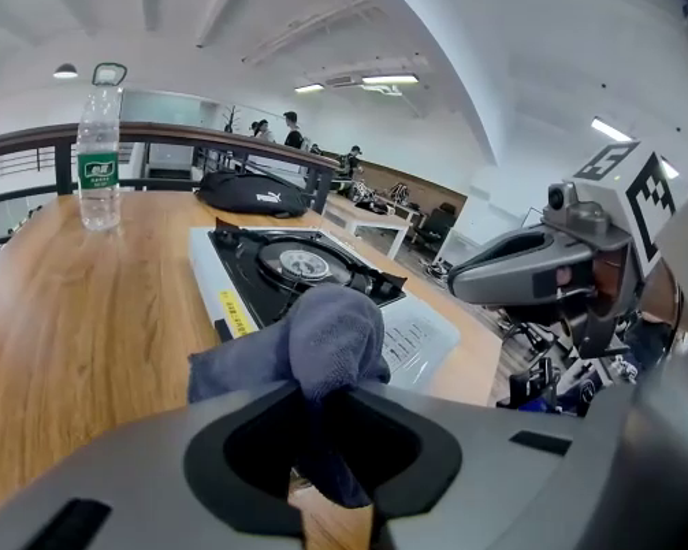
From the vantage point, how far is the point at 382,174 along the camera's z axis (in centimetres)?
458.4

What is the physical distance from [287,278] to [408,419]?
0.18 m

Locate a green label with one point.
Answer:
(99, 171)

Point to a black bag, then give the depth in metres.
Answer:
[255, 189], 0.585 metres

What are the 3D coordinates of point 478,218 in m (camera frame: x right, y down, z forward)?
(2.500, -1.043, 3.532)

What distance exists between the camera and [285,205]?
2.112 feet

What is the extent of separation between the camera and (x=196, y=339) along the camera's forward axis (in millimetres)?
192

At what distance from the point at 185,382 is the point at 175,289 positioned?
151mm

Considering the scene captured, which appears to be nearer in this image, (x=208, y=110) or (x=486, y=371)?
(x=486, y=371)

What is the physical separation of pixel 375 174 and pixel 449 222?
6.701ft

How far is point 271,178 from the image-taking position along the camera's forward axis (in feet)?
2.16

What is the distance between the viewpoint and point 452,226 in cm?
383.3

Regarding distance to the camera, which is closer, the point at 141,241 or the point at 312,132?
the point at 141,241

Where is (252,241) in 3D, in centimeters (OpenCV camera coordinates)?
(-12.4, -4.7, 26.3)

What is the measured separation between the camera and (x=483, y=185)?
3.36 m

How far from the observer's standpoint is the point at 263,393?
77mm

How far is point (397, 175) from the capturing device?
14.384 ft

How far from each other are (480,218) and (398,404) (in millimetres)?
4392

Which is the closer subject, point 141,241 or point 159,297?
point 159,297
